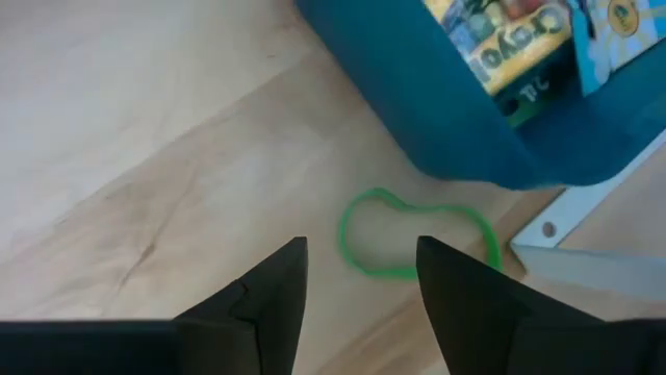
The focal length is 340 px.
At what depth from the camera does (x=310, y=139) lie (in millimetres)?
138

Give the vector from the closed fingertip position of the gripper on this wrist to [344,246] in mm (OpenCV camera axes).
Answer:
(-6, 3, 26)

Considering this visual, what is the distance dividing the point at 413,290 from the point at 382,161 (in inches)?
2.15

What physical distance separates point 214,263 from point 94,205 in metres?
0.048

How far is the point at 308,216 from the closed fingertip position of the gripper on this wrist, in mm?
34

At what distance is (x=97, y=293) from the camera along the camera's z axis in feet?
0.388

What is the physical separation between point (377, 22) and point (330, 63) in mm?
49

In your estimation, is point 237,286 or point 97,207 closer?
point 237,286

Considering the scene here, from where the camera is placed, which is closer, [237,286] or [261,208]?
[237,286]

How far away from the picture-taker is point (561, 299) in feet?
0.491

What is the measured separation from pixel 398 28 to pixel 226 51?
0.076 meters

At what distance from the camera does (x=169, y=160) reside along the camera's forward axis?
0.416ft

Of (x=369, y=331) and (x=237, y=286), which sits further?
(x=369, y=331)

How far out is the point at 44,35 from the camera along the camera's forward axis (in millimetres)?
123

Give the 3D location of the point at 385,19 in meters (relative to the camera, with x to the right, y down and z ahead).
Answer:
(0.014, -0.047, 0.092)

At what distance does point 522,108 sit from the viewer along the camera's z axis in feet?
0.426

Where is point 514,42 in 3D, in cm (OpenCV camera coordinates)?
(6.3, -5.2, 11.7)

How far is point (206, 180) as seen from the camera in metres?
0.129

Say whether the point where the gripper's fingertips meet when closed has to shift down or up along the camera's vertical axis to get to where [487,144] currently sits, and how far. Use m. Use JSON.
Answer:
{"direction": "up", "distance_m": 0.032}

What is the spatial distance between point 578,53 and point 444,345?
0.368 feet

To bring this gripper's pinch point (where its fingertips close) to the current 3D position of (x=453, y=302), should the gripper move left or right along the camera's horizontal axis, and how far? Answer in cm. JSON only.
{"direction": "right", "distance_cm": 1.8}

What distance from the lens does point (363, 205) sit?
0.139 metres

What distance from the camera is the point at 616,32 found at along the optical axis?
125mm

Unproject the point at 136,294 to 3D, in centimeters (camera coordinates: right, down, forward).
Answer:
(-7.2, 3.7, 12.0)

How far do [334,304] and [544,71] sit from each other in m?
0.121
